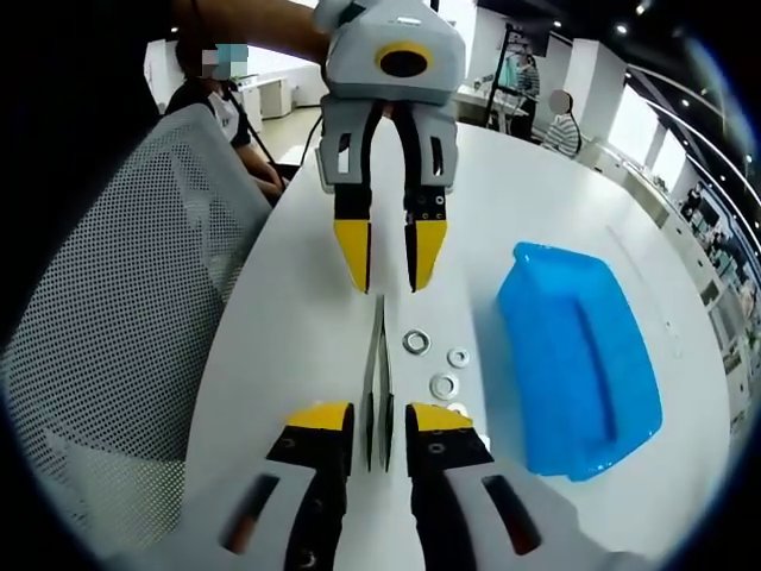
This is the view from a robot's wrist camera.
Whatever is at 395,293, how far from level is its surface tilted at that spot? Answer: 0°.
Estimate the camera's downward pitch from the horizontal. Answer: 51°.
